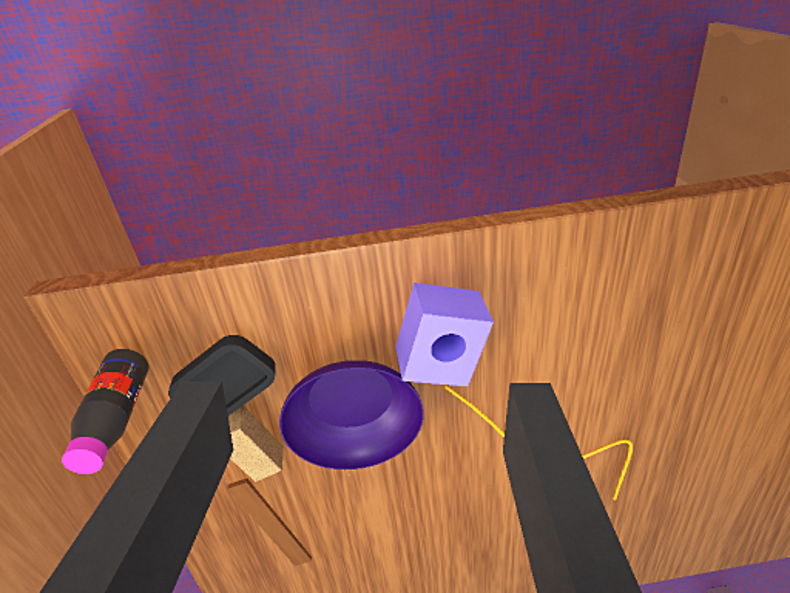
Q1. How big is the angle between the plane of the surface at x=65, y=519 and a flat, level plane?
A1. 90°

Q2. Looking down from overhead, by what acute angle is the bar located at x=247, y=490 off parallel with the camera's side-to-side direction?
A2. 71°

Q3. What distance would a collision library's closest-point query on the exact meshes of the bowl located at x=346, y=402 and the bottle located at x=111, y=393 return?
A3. 0.135 meters

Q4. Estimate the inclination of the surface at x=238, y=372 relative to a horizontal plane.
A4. 0°

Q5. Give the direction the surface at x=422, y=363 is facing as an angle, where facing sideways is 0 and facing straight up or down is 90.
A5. 90°

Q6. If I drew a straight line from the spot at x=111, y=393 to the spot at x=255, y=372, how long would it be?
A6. 0.132 meters

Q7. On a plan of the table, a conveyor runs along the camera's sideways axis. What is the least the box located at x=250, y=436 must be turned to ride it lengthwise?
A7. 64°

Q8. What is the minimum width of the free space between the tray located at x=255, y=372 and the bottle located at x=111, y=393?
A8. 0.024 meters

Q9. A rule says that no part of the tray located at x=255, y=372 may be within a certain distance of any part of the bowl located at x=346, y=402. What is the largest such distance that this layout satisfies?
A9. 0.021 meters

